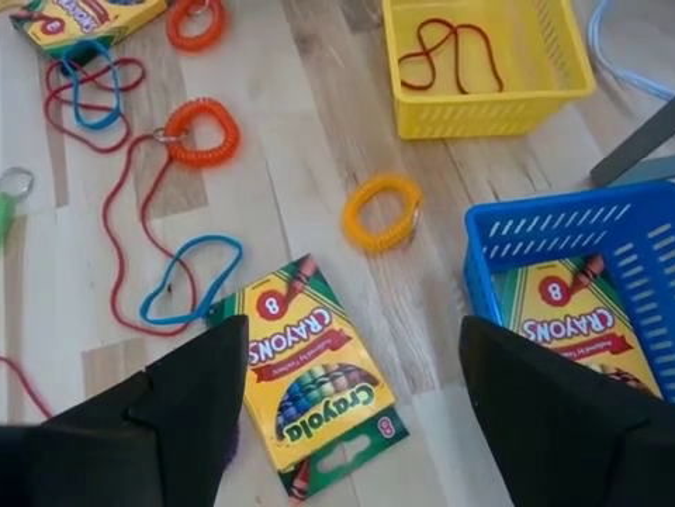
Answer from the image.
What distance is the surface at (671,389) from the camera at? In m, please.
0.246 m
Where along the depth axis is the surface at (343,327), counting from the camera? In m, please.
0.258 m
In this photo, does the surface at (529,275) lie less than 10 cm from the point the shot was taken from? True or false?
false
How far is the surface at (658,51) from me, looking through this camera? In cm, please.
35.2 cm
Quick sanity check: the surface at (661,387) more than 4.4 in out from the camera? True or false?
true
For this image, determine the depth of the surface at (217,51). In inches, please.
13.5 in
